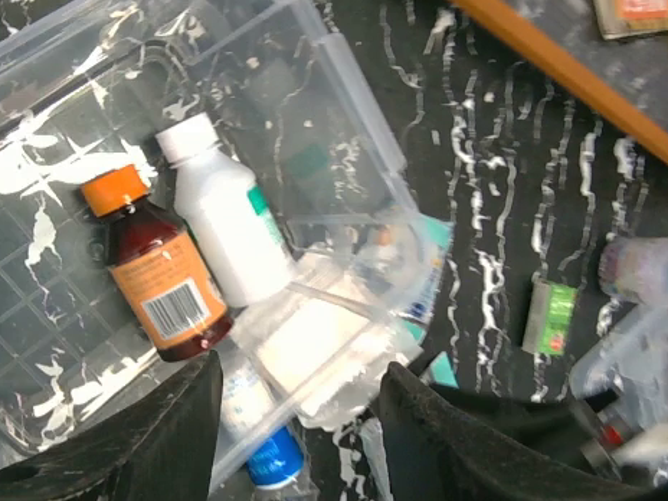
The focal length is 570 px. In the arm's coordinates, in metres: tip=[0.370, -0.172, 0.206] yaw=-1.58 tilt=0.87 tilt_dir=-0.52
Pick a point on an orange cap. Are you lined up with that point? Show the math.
Orange cap: pixel (115, 189)
Spot straight below the gripper: (153, 298)
Gap right in the picture ~ -0.013 m
Gap up in the picture ~ 0.053 m
Picture right, in the arm's axes = (cos(yaw), sin(yaw)) = (cos(-1.58), sin(-1.58)) = (-0.009, -1.000)
Picture up, in the arm's axes = (-sin(yaw), cos(yaw)) = (1.000, -0.009)
Move = gap right * picture right + gap up * picture up = -0.013 * (-0.009, -1.000) + 0.053 * (1.000, -0.009) = (0.053, 0.013) m
Goal = tip + move = (0.370, -0.172) + (0.053, 0.013) = (0.423, -0.159) m
Distance to move = sqrt(0.053**2 + 0.013**2) = 0.055 m
Lined up (within 0.02 m)? 0.055 >= 0.02, so no
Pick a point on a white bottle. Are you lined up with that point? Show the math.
White bottle: pixel (220, 200)
Spot straight below the gripper: (153, 298)
Gap right in the picture ~ 0.036 m
Gap up in the picture ~ 0.047 m
Picture right, in the arm's axes = (cos(yaw), sin(yaw)) = (cos(-1.58), sin(-1.58)) = (-0.009, -1.000)
Picture up, in the arm's axes = (-sin(yaw), cos(yaw)) = (1.000, -0.009)
Move = gap right * picture right + gap up * picture up = 0.036 * (-0.009, -1.000) + 0.047 * (1.000, -0.009) = (0.047, -0.036) m
Goal = tip + move = (0.370, -0.172) + (0.047, -0.036) = (0.417, -0.208) m
Distance to move = sqrt(0.047**2 + (-0.036)**2) = 0.059 m
Lined up (within 0.02 m)? 0.059 >= 0.02, so no
